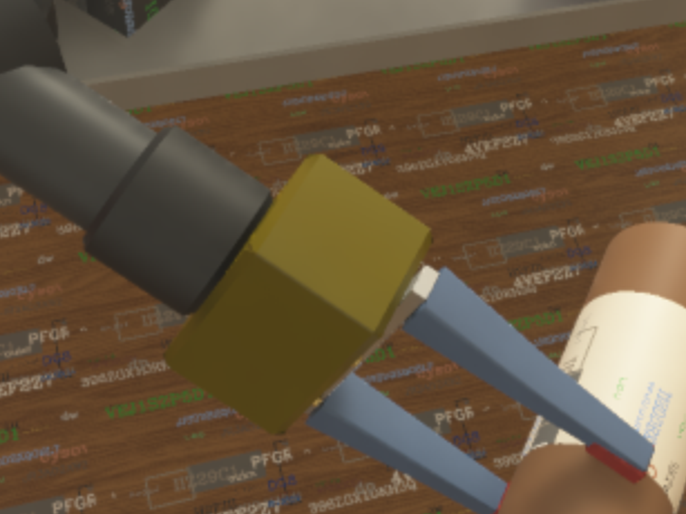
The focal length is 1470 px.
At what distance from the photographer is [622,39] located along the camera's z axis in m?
1.896

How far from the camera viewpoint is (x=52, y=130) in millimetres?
493

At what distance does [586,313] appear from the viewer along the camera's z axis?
57.1 cm

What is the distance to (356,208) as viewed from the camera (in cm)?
49.5

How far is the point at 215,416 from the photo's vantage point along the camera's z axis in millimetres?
1583

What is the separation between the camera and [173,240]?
49.2 centimetres

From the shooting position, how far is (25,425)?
1.574 m
